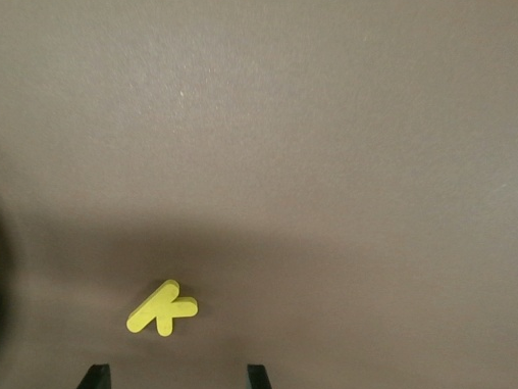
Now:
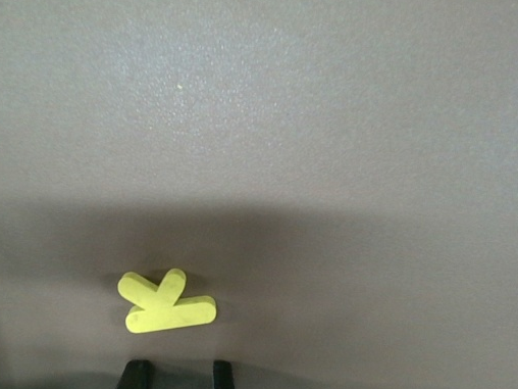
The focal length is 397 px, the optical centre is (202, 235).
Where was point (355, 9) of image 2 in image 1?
[309, 55]
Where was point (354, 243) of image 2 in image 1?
[296, 220]
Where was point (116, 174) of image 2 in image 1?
[128, 152]
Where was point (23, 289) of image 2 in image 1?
[47, 232]
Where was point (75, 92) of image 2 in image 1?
[105, 88]
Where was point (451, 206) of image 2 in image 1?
[365, 200]
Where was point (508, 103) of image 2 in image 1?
[406, 132]
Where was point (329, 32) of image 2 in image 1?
[290, 68]
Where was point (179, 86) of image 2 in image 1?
[182, 93]
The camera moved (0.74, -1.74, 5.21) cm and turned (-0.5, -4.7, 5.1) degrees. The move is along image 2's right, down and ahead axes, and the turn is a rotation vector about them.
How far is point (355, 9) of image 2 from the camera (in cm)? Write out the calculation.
Same point in image 1: (309, 55)
Lens distortion: small
Without the rotation = (309, 55) rotated by (0.5, 4.7, -5.1) degrees = (328, 36)
Shift in x = 328 - 355 = -27 px
Pixels from centre = 328 - 202 = 126 px
Depth = (focal length · move right - pixels from centre · move ahead) / shift = (397 · 0.74 - 126 · 5.21) / (-27) = (293.78 - 656.46) / (-27) = -362.68 / (-27) = 13.4 cm
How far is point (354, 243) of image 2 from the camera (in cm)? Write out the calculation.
Same point in image 1: (296, 220)
Lens distortion: small
Without the rotation = (296, 220) rotated by (0.5, 4.7, -5.1) degrees = (329, 206)
Shift in y = 206 - 243 = -37 px
Pixels from centre = 206 - 235 = -29 px
Depth = (focal length · move down - pixels from centre · move ahead) / shift = (397 · (-1.74) - (-29) · 5.21) / (-37) = (-690.78 - (-151.09)) / (-37) = -539.69 / (-37) = 14.6 cm
